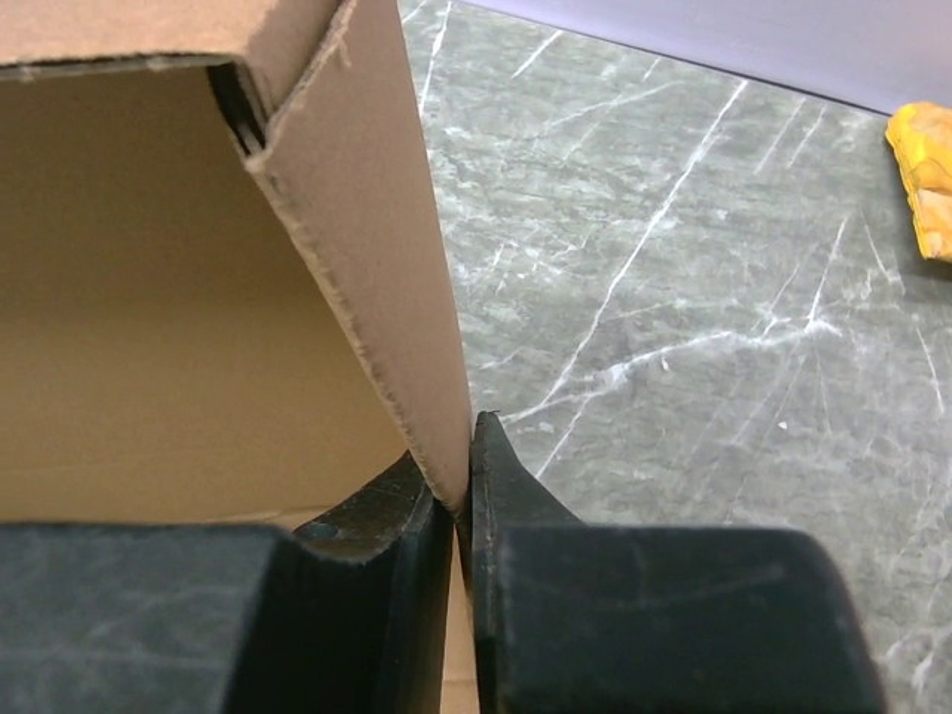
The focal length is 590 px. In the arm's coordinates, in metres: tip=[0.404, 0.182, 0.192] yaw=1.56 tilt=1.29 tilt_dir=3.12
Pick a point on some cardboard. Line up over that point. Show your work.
Cardboard: at (229, 330)
Spot straight below the gripper: (468, 524)
Error right in the picture ≈ -0.067 m
Error up in the picture ≈ 0.029 m
Picture right, in the arm's axes = (cos(yaw), sin(yaw)) = (cos(1.56), sin(1.56)) = (0.011, 1.000)
Picture up, in the arm's axes = (-sin(yaw), cos(yaw)) = (-1.000, 0.011)
Move = error right · picture right + error up · picture up = -0.067 · (0.011, 1.000) + 0.029 · (-1.000, 0.011) = (-0.030, -0.067) m
Goal = tip + move = (0.404, 0.182) + (-0.030, -0.067) = (0.374, 0.115) m
Length of the move = √((-0.030)² + (-0.067)²) = 0.073 m
Already lined up (within 0.02 m)? 0.073 ≥ 0.02, so no
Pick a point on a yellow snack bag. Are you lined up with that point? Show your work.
Yellow snack bag: at (920, 127)
Spot straight below the gripper: (468, 524)
Error right in the picture ≈ 0.311 m
Error up in the picture ≈ 0.265 m
Picture right, in the arm's axes = (cos(yaw), sin(yaw)) = (cos(1.56), sin(1.56)) = (0.011, 1.000)
Picture up, in the arm's axes = (-sin(yaw), cos(yaw)) = (-1.000, 0.011)
Move = error right · picture right + error up · picture up = 0.311 · (0.011, 1.000) + 0.265 · (-1.000, 0.011) = (-0.262, 0.314) m
Goal = tip + move = (0.404, 0.182) + (-0.262, 0.314) = (0.142, 0.496) m
Length of the move = √((-0.262)² + 0.314²) = 0.409 m
Lined up (within 0.02 m)? 0.409 ≥ 0.02, so no
